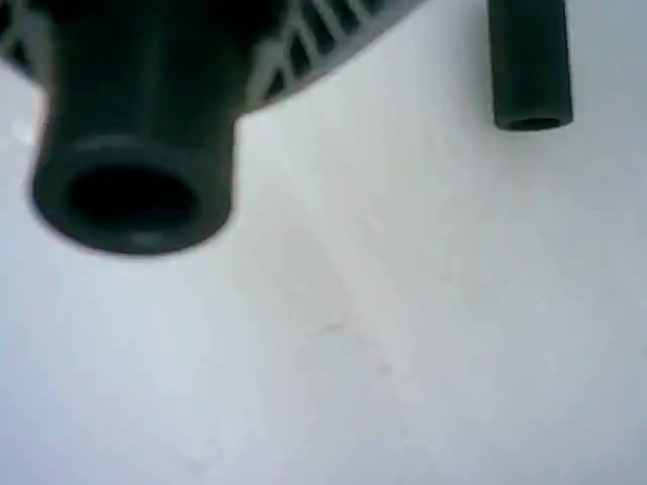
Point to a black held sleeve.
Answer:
[131,172]

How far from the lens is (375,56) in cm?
25.4

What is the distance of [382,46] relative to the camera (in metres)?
0.254
